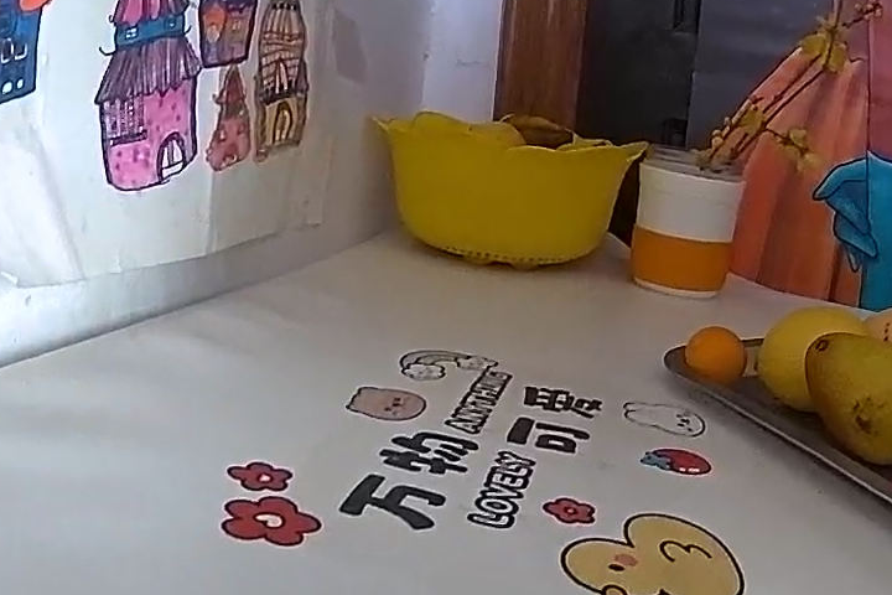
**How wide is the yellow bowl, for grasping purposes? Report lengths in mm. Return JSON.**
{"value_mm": 101}

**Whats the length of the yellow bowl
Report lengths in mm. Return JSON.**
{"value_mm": 165}

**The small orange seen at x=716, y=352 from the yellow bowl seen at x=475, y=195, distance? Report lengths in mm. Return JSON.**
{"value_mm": 252}

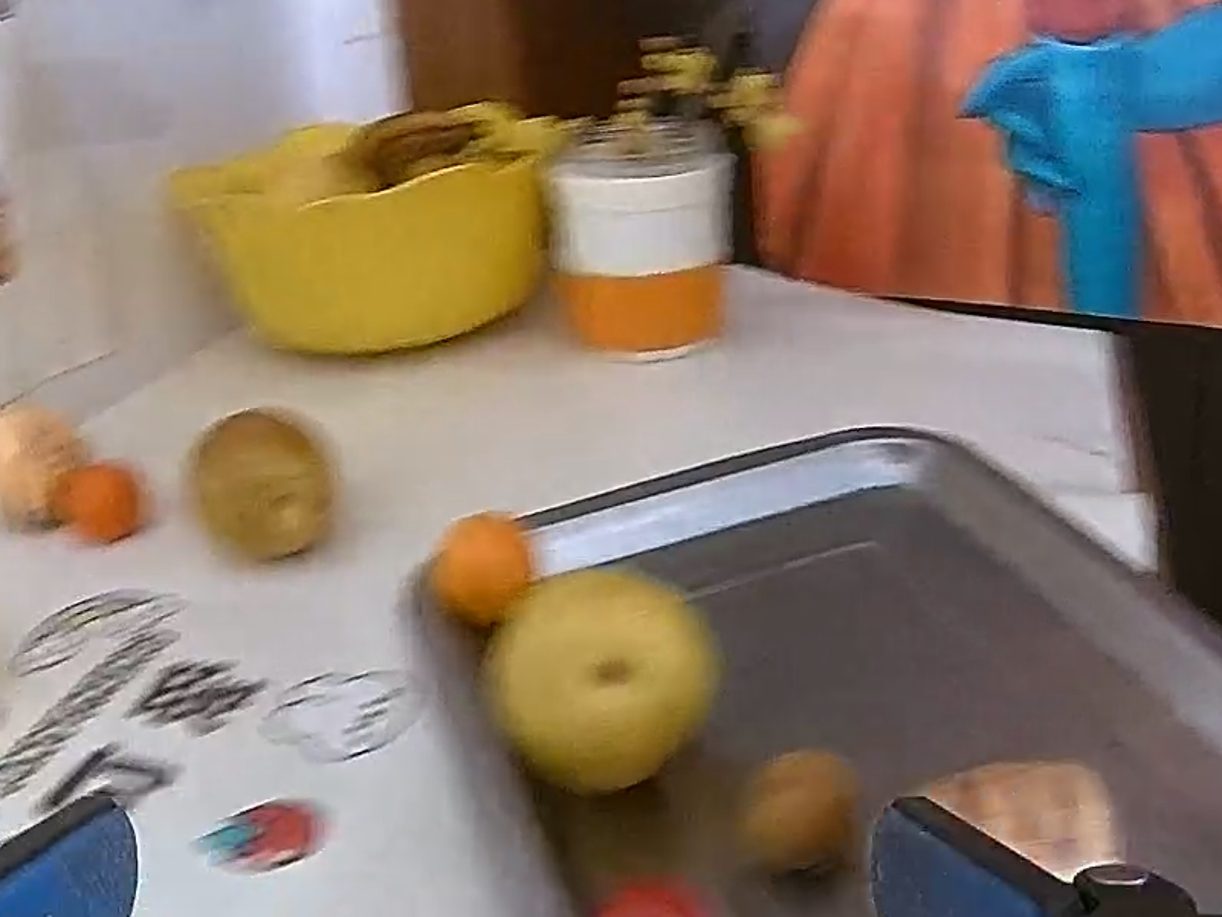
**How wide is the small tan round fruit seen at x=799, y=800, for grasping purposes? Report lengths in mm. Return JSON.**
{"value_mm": 26}

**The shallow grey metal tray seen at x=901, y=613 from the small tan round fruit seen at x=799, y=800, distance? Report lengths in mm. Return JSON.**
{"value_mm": 108}

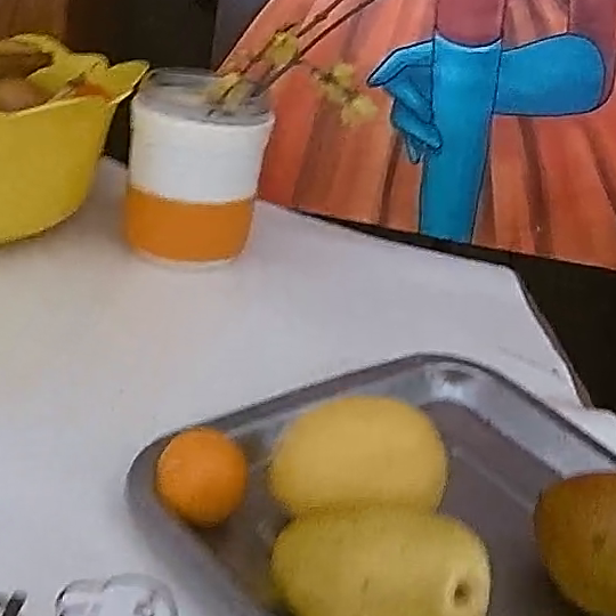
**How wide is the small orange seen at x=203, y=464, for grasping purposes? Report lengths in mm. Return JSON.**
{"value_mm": 33}

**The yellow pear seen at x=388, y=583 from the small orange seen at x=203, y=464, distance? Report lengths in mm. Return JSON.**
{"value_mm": 91}

